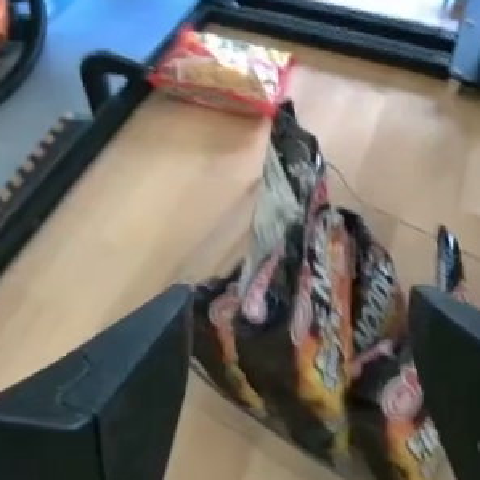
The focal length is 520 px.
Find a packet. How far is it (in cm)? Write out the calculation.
Pixel: (222, 73)
Opposite edges: (162, 57), (285, 89)
Size in the image = √((285 - 162)² + (89 - 57)²) = 127 px
Physical size ≈ 13.4 cm
Depth = focal length × physical size / size in the image = 520 × 13.4 / 127 = 54.9 cm
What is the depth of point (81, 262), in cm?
43.0
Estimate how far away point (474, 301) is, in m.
0.413
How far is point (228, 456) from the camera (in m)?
0.339
